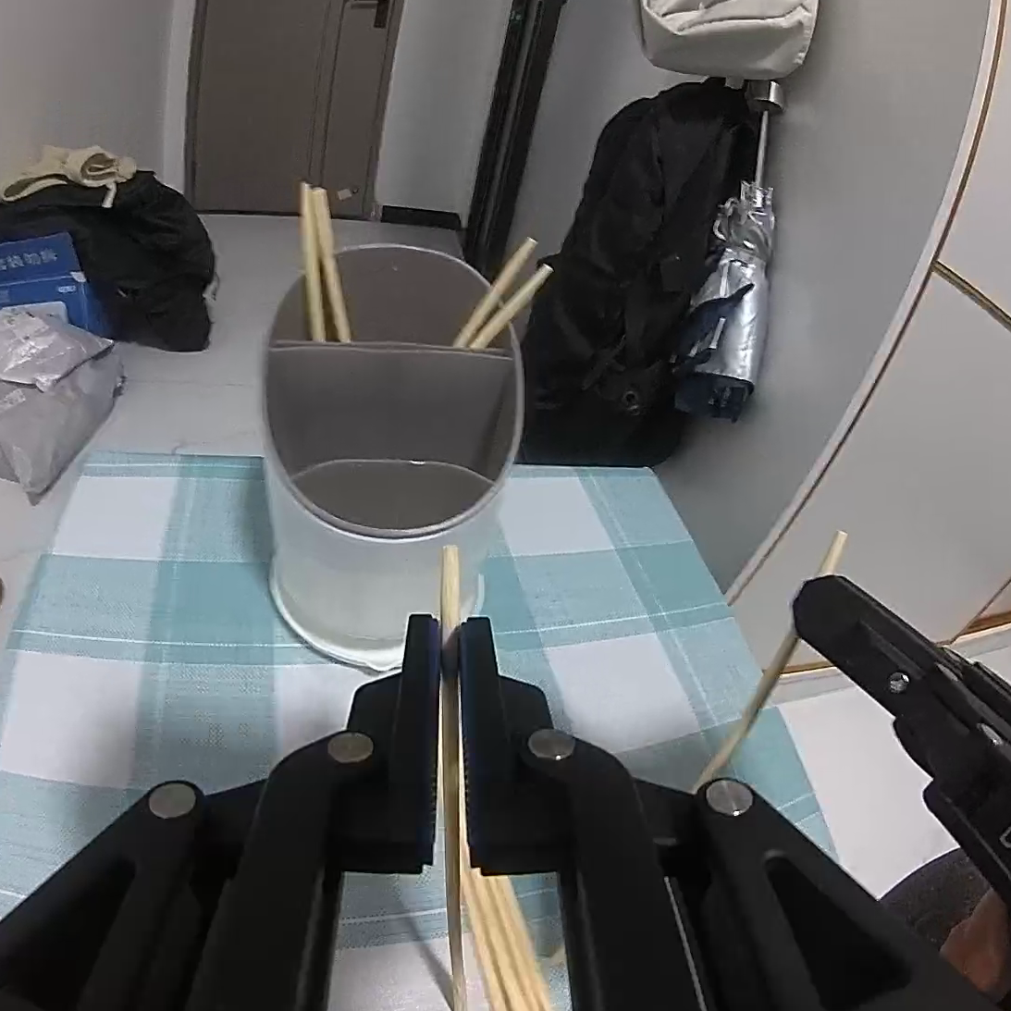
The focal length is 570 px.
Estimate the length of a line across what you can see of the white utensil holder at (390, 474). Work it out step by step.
Actual size ≈ 17.9 cm
Opposite edges: (386, 244), (402, 627)
Size in pixels = √((402 - 386)² + (627 - 244)²) = 383 px
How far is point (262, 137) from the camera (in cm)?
198.6
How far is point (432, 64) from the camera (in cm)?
182.2
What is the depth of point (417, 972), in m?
0.169
